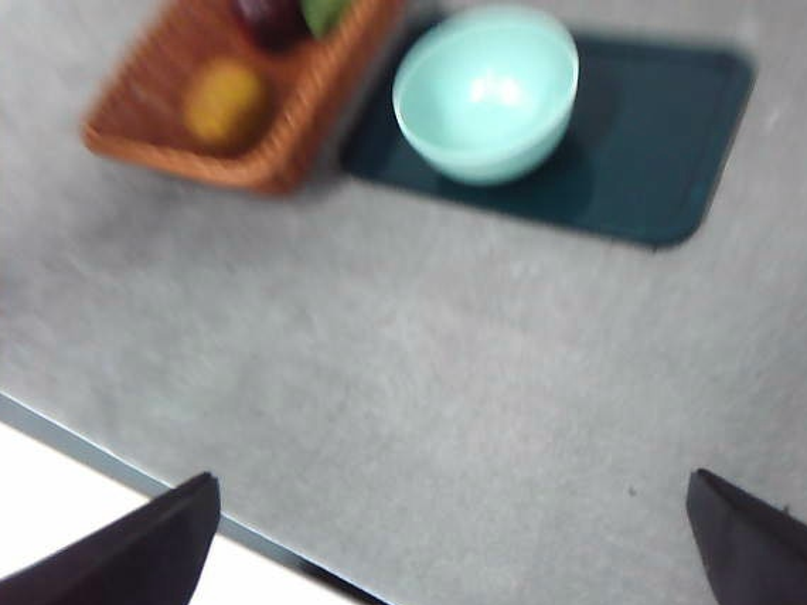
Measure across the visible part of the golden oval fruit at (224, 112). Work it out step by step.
Real size ≈ 6.8 cm
Edge pixels: (207, 148), (247, 67)
Size in the image = √((247 - 207)² + (148 - 67)²) = 90 px
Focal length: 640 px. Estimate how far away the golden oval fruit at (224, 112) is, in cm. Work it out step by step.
Depth = focal length · real size / size in the image = 640 · 6.8 / 90 = 48.4 cm
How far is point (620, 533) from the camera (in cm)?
33.6
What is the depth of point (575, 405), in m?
0.368
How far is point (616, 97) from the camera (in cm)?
44.3
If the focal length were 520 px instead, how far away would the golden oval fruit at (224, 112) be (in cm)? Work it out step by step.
Depth = focal length · real size / size in the image = 520 · 6.8 / 90 = 39.3 cm
